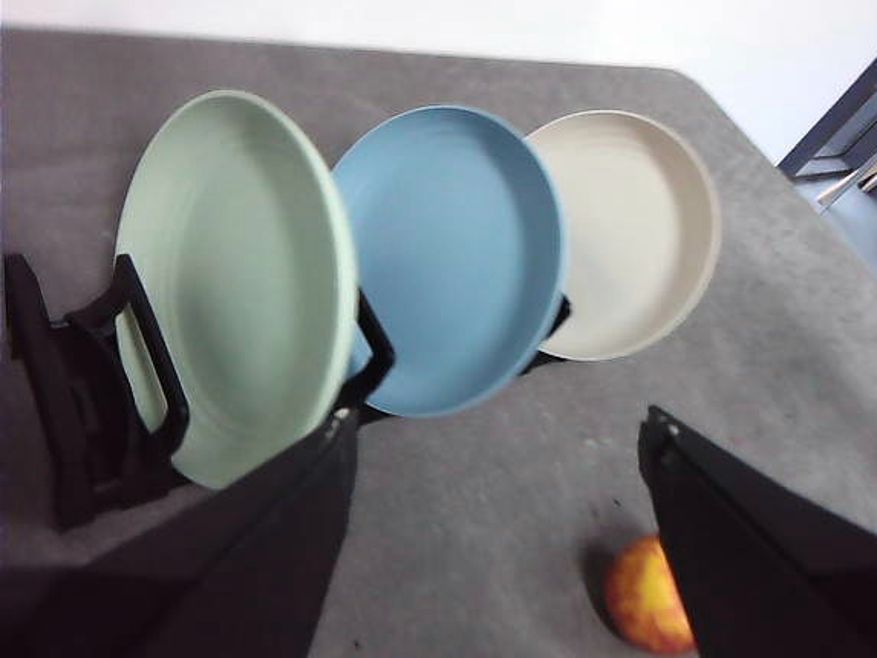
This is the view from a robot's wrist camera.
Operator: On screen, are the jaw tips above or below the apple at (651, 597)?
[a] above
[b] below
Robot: [a]
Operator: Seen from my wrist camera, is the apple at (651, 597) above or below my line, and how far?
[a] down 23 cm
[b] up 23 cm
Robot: [a]
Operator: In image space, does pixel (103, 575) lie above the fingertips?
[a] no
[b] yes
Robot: [a]
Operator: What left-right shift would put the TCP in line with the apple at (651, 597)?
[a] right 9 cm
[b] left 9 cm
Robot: [a]
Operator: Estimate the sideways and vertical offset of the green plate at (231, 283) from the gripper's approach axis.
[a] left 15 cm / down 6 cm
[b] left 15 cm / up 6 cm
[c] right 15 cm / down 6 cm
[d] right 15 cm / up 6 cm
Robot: [a]
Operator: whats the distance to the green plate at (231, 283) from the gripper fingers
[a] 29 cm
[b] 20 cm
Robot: [a]
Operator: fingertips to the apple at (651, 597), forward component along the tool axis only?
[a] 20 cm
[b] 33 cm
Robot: [a]
